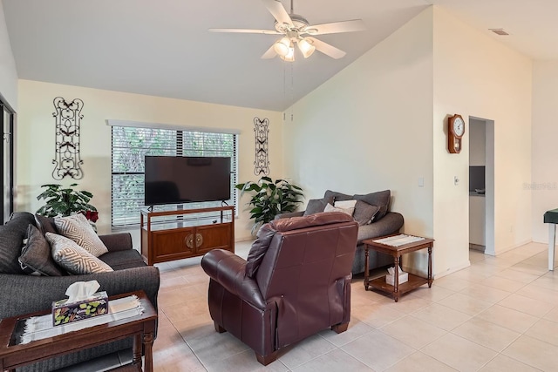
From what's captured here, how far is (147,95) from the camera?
505 cm

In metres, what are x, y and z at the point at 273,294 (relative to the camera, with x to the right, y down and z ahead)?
(-0.04, 0.75, 2.22)

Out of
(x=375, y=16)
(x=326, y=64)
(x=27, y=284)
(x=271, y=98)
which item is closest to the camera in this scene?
(x=27, y=284)

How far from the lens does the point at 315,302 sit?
248 cm

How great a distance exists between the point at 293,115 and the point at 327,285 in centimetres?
441

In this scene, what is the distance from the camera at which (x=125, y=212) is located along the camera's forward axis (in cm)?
496

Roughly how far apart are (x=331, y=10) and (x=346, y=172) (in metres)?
2.40

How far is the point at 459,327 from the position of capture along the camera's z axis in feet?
9.28

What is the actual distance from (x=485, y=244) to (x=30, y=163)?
22.4ft

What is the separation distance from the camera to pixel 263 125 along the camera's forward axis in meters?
6.38

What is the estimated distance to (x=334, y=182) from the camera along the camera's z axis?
552 cm

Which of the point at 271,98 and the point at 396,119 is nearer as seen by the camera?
the point at 396,119

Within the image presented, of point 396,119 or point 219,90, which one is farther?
point 219,90

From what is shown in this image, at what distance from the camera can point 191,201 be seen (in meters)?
4.99

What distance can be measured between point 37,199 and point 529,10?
21.3ft

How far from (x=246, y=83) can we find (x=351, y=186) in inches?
93.6

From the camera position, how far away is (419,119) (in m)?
4.15

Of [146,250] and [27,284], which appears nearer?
[27,284]

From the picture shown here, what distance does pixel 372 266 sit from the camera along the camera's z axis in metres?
4.14

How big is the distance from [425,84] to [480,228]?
9.26 ft

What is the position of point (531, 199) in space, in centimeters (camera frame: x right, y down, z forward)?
(457, 24, 588)

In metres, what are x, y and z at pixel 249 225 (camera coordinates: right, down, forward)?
(-0.57, 0.76, 6.30)

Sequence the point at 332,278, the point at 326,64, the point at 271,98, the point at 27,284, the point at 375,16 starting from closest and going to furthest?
the point at 27,284, the point at 332,278, the point at 375,16, the point at 326,64, the point at 271,98
